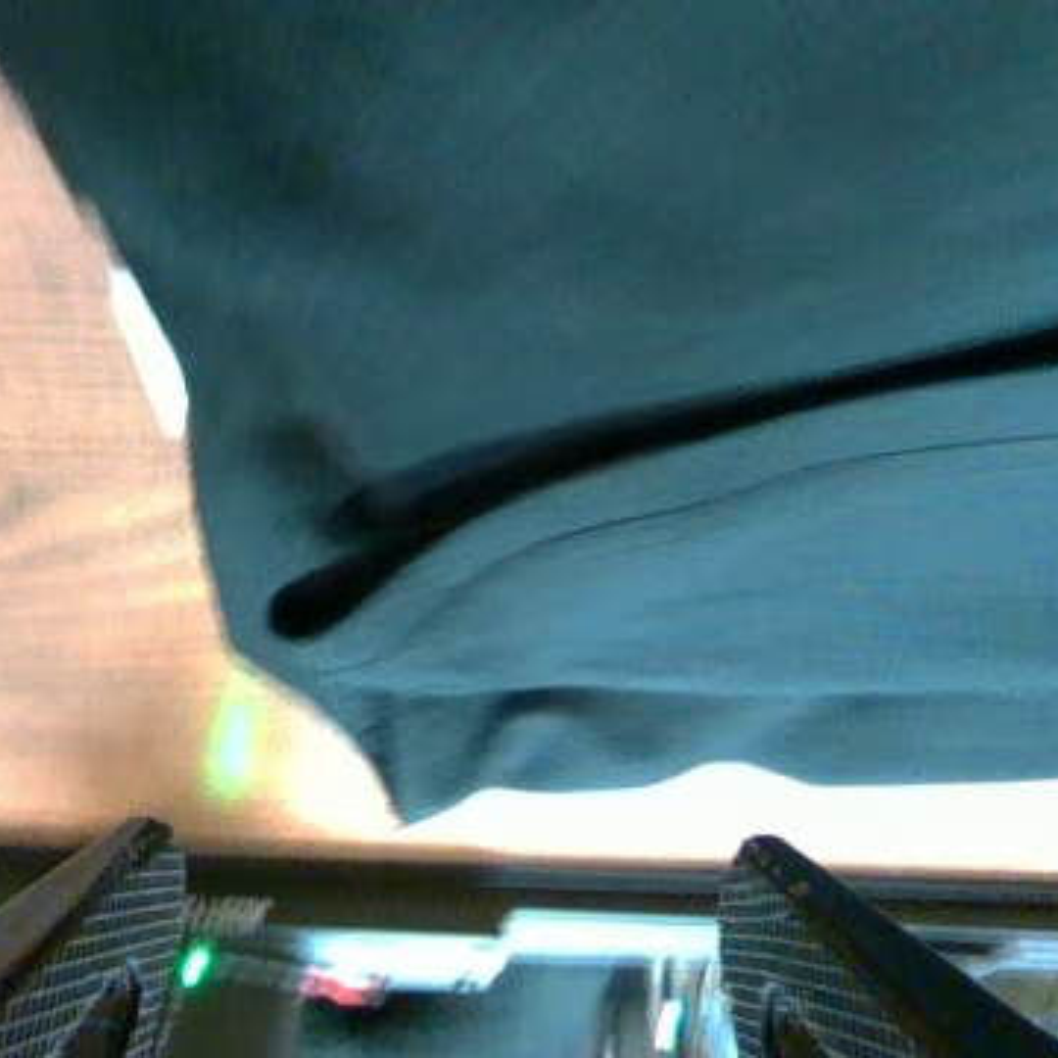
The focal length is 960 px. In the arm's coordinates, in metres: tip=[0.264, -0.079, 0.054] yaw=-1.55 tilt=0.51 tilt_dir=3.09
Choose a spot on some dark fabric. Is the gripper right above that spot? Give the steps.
Dark fabric: at (518, 230)
Going straight down, the gripper lands at: (475, 391)
Gap right in the image ≈ 0.005 m
Gap up in the image ≈ 0.028 m
Image right, in the arm's axes = (cos(yaw), sin(yaw)) = (cos(-1.55), sin(-1.55)) = (0.021, -1.000)
Image up, in the arm's axes = (-sin(yaw), cos(yaw)) = (1.000, 0.021)
Move = gap right · image right + gap up · image up = 0.005 · (0.021, -1.000) + 0.028 · (1.000, 0.021) = (0.028, -0.004) m
Goal = tip + move = (0.264, -0.079) + (0.028, -0.004) = (0.292, -0.083) m
Length of the move = √(0.028² + (-0.004)²) = 0.028 m
Lined up (within 0.02 m)? 0.028 ≥ 0.02, so no
